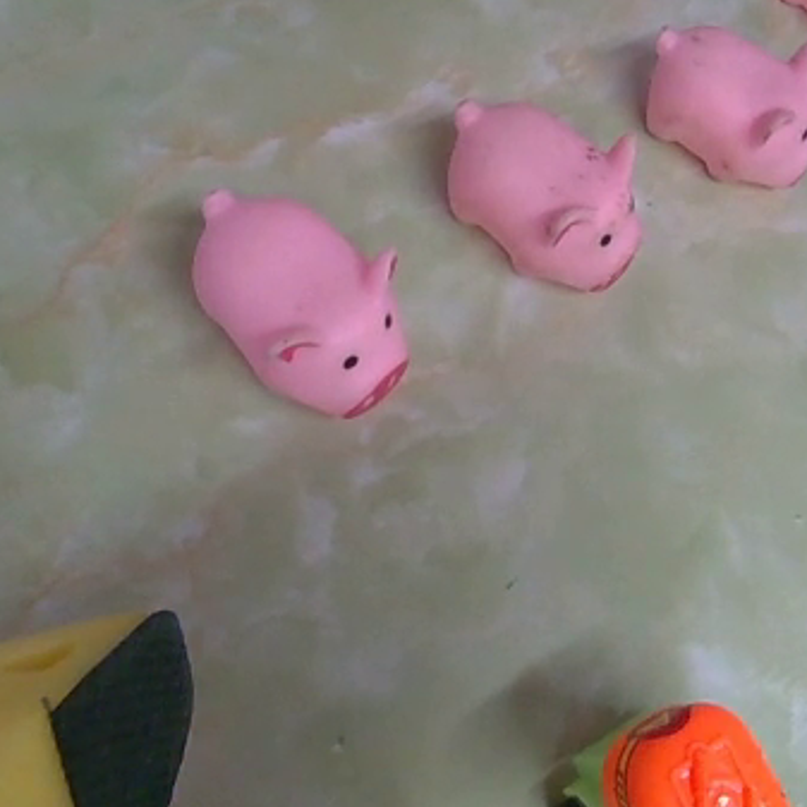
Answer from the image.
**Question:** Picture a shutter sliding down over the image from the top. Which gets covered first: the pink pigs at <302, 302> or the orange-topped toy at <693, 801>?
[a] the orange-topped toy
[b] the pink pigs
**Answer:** b

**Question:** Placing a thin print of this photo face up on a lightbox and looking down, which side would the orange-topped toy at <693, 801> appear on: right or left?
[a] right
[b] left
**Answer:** a

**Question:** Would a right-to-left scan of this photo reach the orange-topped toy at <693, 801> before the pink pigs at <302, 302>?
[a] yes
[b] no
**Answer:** a

